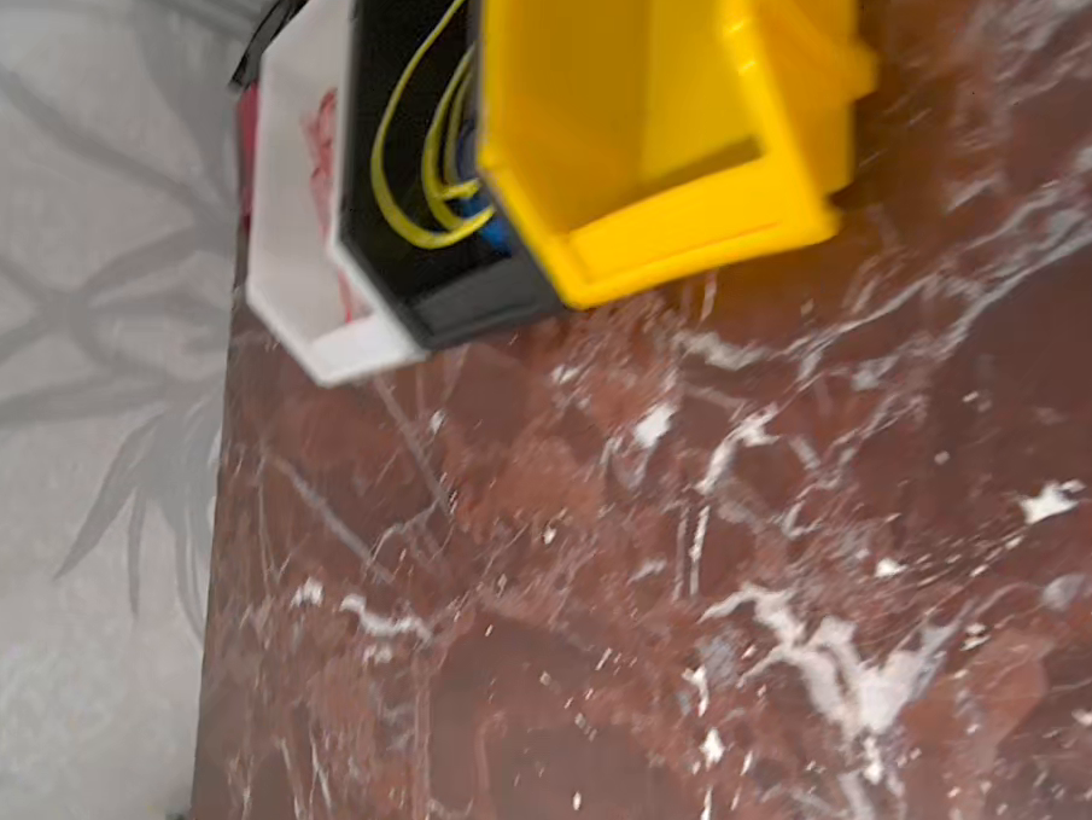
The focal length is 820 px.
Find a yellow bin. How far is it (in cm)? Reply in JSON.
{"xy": [679, 64], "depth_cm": 34.0}
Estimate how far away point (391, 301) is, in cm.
40.9
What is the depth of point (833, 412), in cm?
28.1
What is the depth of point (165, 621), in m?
0.784
